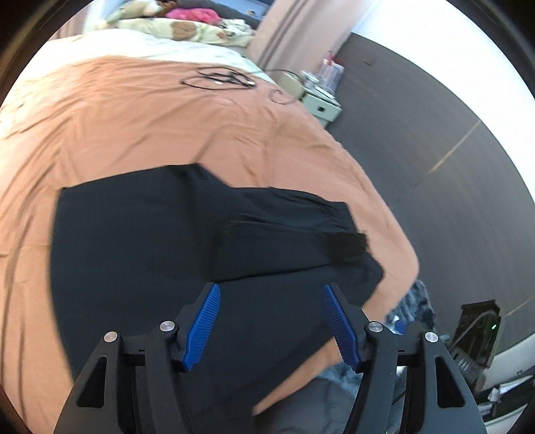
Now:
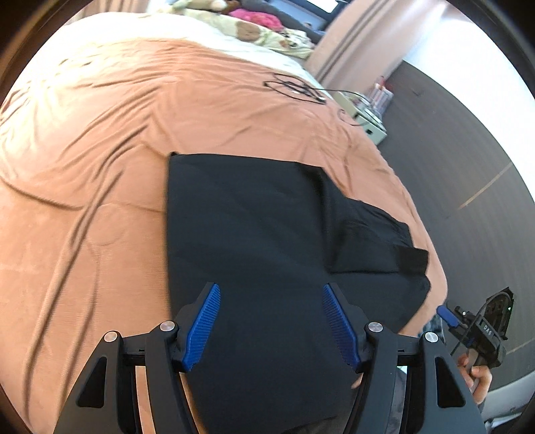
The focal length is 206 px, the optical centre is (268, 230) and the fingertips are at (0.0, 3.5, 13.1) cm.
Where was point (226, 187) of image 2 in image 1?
[98, 210]
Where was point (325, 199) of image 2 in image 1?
[196, 199]
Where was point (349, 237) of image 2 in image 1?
[226, 240]
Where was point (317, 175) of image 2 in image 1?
[188, 174]
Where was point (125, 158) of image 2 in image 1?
[36, 201]
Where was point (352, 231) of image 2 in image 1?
[229, 232]
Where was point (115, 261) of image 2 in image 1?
[31, 294]
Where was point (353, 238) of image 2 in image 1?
[233, 240]
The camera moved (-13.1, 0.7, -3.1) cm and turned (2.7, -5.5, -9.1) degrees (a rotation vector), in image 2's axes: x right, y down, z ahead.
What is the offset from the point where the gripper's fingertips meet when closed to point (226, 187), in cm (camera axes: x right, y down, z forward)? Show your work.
Same point in image 1: (98, 210)
Lens distortion: too large to triangulate
Depth ≈ 23.9 cm
Right of the camera ≈ -5.0 cm
Down from the camera ≈ -5.2 cm
From the fingertips = (right, down, depth) − fingertips = (-5.0, -5.2, 23.9) − (0.0, 3.5, 13.1) = (-5.0, -8.7, 10.8) cm
Between the fingers? no
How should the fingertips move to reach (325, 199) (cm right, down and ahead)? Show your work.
Same point in image 1: (196, 199)
Lens distortion: small
Without the rotation = (196, 199) rotated by (-2.7, 5.5, 9.1) degrees = (223, 200)
Disparity in x = 223 − 325 = -102 px
Pixels from centre = 223 − 268 = -45 px
Depth = (focal length × move right − pixels from centre × move ahead) / disparity = (206 × (-13.1) − (-45) × (-3.1)) / (-102) = (-2698.6 − 139.5) / (-102) = -2838.1 / (-102) = 27.8 cm
Right of the camera ≈ 8.0 cm
Down from the camera ≈ -4.3 cm
From the fingertips = (right, down, depth) − fingertips = (8.0, -4.3, 27.8) − (0.0, 3.5, 13.1) = (8.0, -7.8, 14.7) cm
Between the fingers? no
